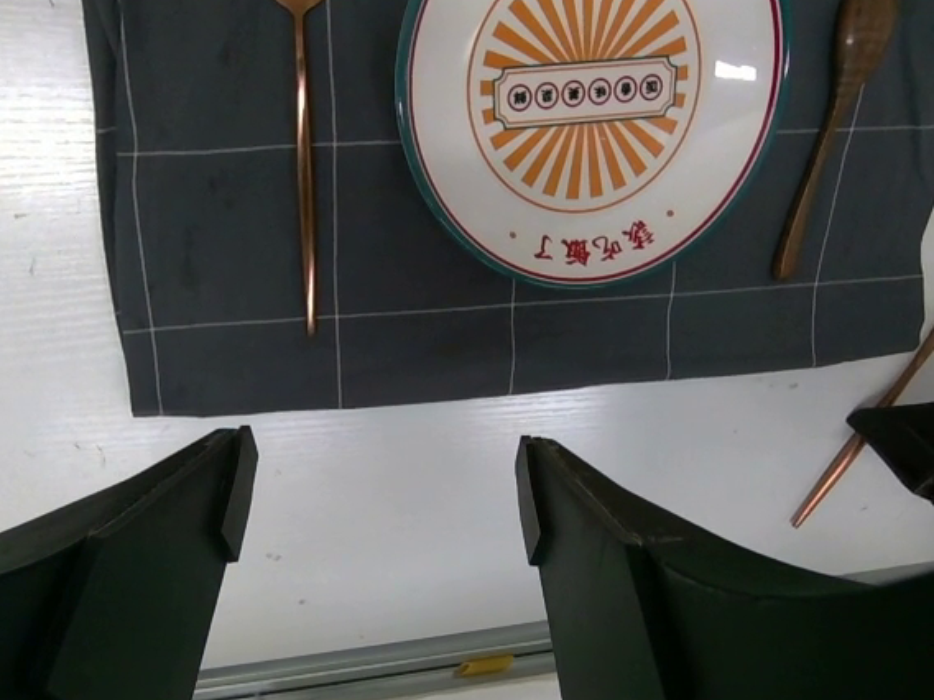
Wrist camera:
Figure out whether the wooden spoon at [865, 9] lies left or right of the hand.
Right
quick check: the plate at [584, 115] left or right of the tool tip
Right
How far in the gripper's pointing direction does the wooden spoon at [865, 9] lie beyond the fingertips?
10.8 inches
